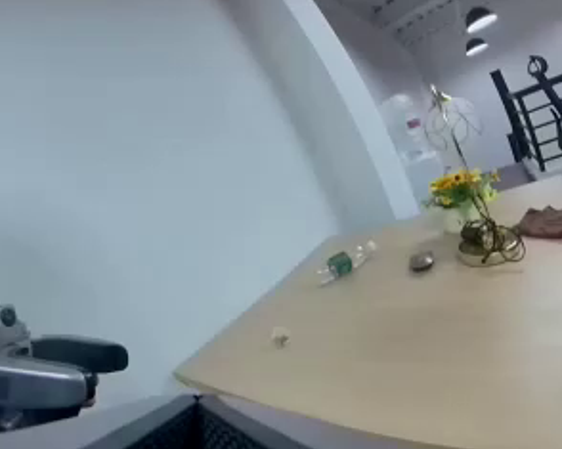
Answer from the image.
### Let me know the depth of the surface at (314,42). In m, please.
about 1.49 m

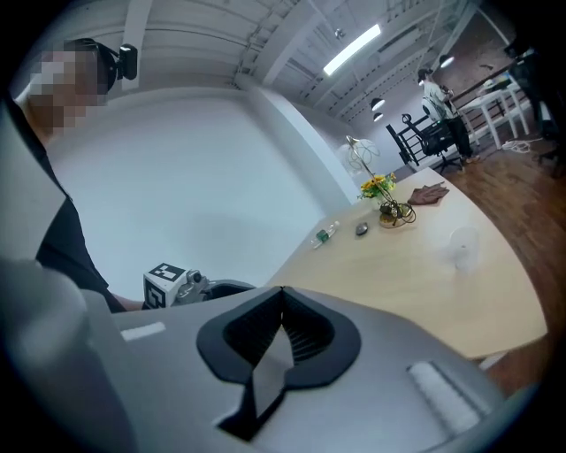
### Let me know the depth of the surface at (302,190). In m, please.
about 1.36 m

